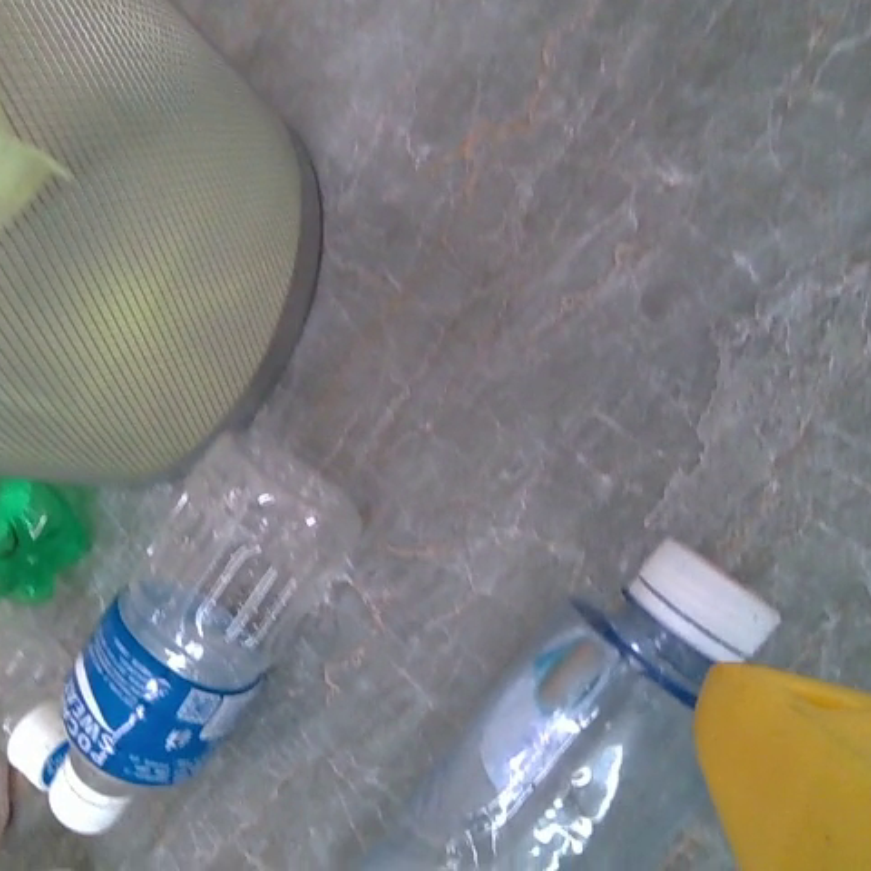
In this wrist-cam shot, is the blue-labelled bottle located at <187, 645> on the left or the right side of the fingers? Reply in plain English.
Left, no doubt.

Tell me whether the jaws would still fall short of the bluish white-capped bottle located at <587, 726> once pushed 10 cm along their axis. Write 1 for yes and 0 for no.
0

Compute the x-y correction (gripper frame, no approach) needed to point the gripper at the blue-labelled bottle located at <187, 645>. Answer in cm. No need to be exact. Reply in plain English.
It's 5 cm left and 10 cm down in the gripper's frame.

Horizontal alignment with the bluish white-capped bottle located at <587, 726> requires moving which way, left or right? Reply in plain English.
Going by the photo, right.

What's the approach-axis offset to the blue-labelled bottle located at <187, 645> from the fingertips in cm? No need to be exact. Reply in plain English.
About 11 cm along the axis.

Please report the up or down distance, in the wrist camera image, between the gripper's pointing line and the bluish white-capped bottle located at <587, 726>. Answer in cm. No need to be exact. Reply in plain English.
Go 10 cm down.

